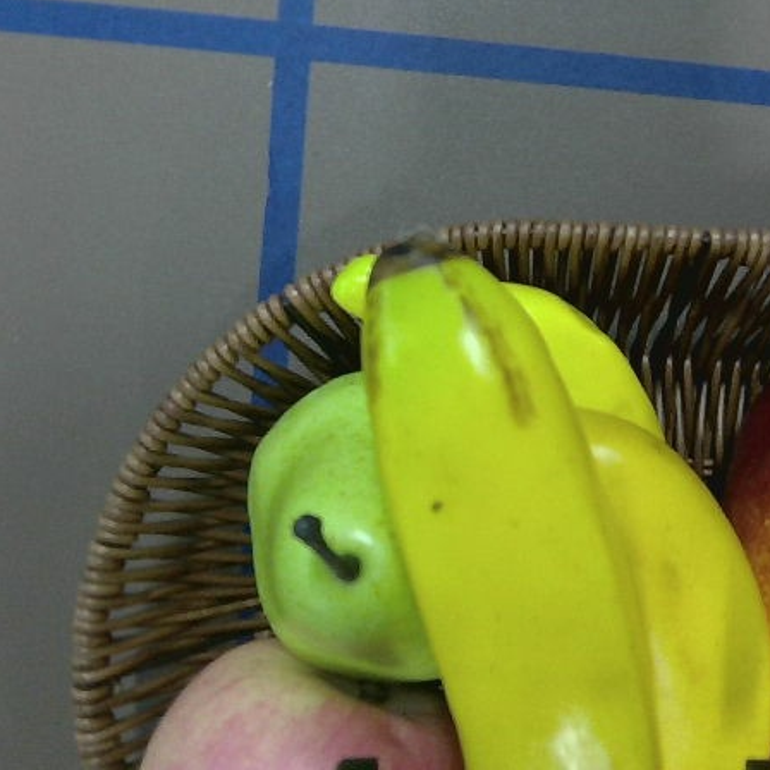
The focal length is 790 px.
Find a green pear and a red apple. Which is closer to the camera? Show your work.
Green pear: pixel (330, 576), depth ≈ 14.8 cm
Red apple: pixel (255, 710), depth ≈ 17.0 cm
Depths: 14.8 < 17.0
Closer to the camera: green pear
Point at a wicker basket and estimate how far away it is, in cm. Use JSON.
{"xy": [705, 310], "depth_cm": 21.4}
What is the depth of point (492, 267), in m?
0.197
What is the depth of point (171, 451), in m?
0.200
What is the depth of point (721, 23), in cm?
23.1
